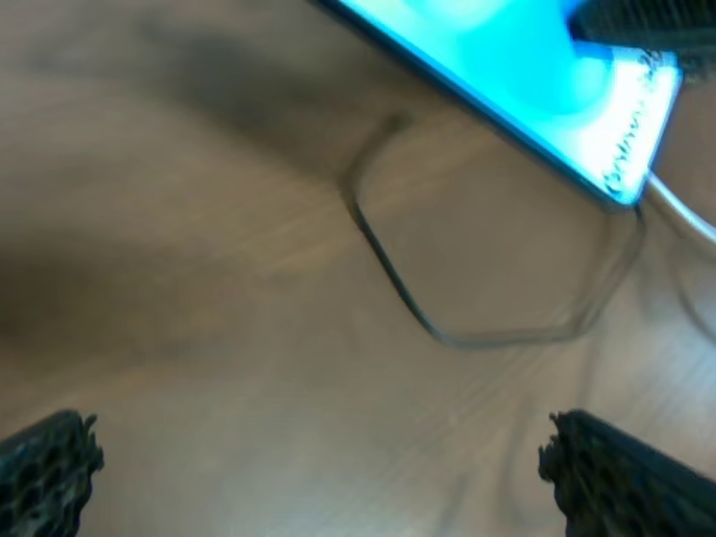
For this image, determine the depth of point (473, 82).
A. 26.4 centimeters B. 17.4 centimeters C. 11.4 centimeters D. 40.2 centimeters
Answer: B
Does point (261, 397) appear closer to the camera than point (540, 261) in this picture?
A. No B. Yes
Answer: B
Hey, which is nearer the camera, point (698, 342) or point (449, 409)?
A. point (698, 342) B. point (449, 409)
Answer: B
